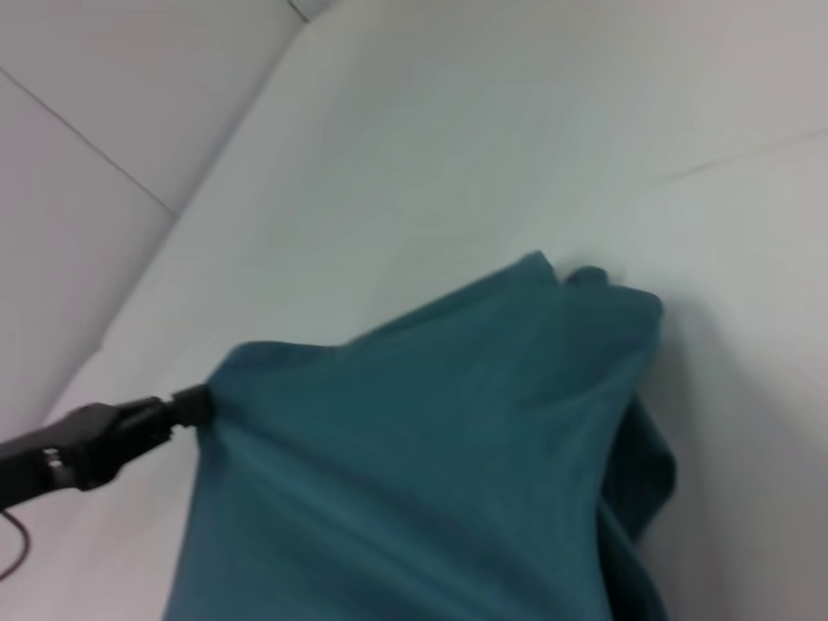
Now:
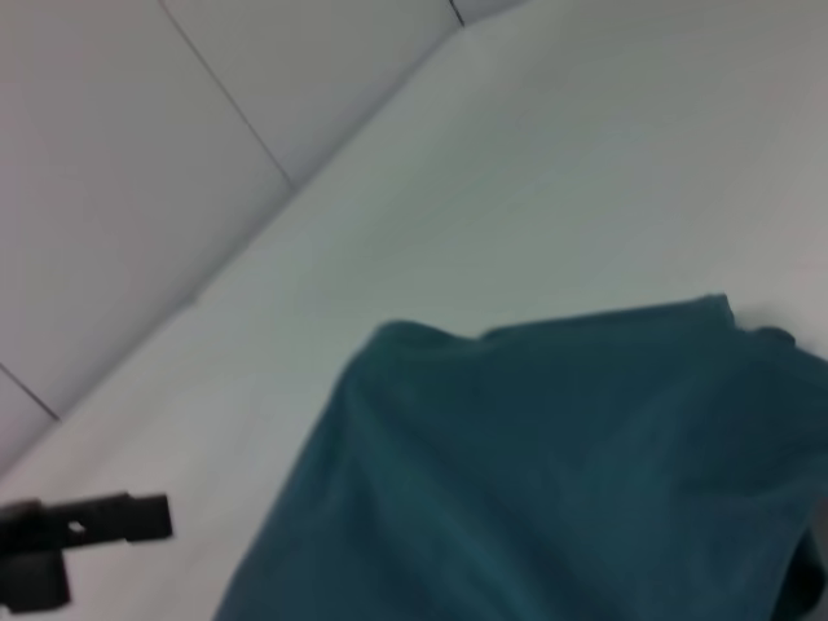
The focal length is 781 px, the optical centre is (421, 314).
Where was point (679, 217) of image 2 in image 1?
[510, 180]
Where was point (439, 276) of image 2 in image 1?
[318, 275]
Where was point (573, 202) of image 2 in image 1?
[423, 182]
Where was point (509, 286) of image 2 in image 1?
[378, 273]
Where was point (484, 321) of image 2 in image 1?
[361, 310]
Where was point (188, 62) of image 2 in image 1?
[38, 115]
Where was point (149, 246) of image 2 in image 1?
[41, 303]
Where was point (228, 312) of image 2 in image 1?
[132, 351]
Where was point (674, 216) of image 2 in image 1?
[506, 179]
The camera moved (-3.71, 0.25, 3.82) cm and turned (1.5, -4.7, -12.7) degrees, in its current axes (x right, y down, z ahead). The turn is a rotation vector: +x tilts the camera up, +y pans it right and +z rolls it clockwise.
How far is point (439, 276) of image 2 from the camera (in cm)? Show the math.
In image 1: (318, 275)
Lens distortion: small
Without the rotation = (318, 275) rotated by (-1.5, 4.7, 12.7) degrees = (391, 281)
Shift in x = 391 − 439 = -48 px
Pixels from centre = 391 − 421 = -30 px
Depth = (focal length × move right − pixels from centre × move ahead) / shift = (781 × (-3.71) − (-30) × 3.82) / (-48) = (-2897.51 − (-114.6)) / (-48) = -2782.91 / (-48) = 58.0 cm
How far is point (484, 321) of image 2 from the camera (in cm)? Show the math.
In image 1: (361, 310)
Lens distortion: small
Without the rotation = (361, 310) rotated by (-1.5, 4.7, 12.7) degrees = (425, 324)
Shift in x = 425 − 484 = -59 px
Pixels from centre = 425 − 421 = 4 px
Depth = (focal length × move right − pixels from centre × move ahead) / shift = (781 × (-3.71) − 4 × 3.82) / (-59) = (-2897.51 − 15.28) / (-59) = -2912.79 / (-59) = 49.4 cm
